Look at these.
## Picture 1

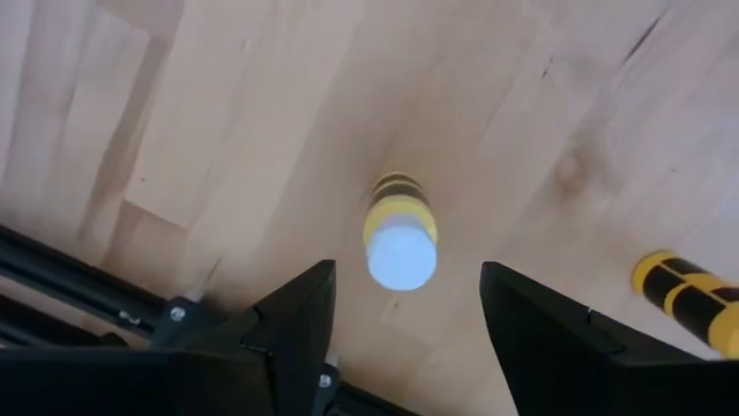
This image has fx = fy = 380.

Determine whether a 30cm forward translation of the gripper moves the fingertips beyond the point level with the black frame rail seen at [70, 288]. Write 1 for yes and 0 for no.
1
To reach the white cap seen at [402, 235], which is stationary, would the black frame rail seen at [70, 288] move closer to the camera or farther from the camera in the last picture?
closer
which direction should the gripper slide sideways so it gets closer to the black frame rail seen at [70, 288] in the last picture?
left
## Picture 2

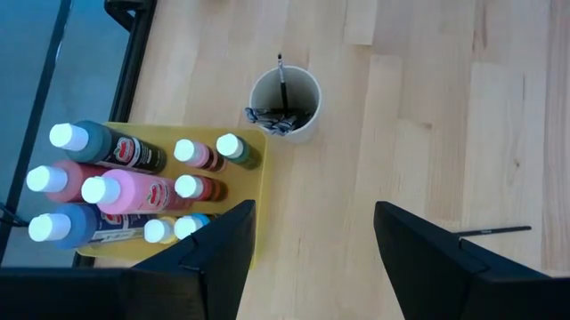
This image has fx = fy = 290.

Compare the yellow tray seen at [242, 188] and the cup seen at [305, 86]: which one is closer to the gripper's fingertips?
cup
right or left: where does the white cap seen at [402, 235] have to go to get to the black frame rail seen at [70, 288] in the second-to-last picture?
left
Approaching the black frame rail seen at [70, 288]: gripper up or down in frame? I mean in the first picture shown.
down
